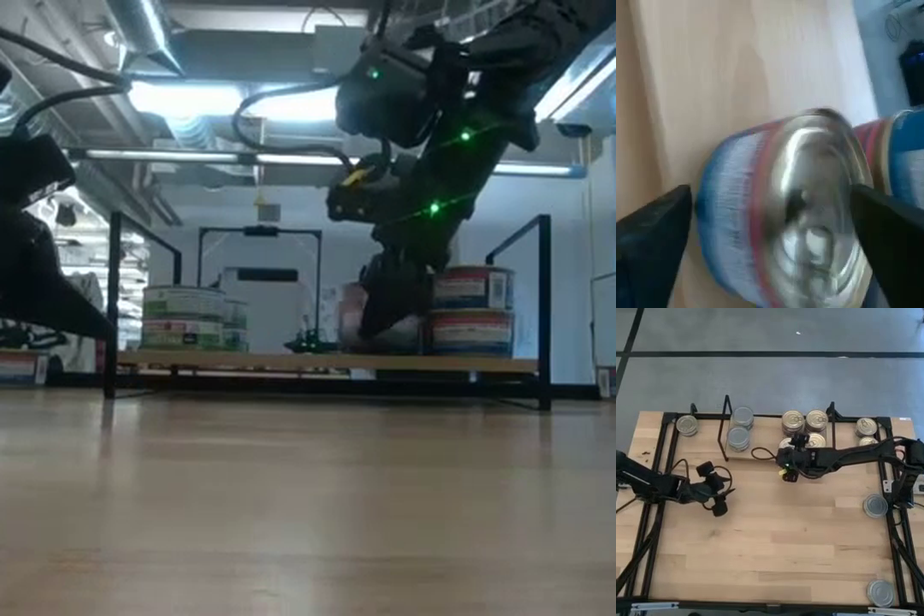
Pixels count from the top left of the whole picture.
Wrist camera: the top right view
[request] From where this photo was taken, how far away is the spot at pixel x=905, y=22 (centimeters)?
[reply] approximately 251.1 cm
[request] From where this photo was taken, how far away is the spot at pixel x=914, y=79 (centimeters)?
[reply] approximately 231.6 cm
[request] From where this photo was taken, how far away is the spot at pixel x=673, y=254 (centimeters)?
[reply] approximately 8.3 cm
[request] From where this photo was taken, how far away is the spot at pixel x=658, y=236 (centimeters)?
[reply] approximately 7.2 cm
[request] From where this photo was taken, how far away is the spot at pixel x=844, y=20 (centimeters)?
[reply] approximately 24.2 cm
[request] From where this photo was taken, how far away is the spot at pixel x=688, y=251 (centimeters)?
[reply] approximately 12.5 cm
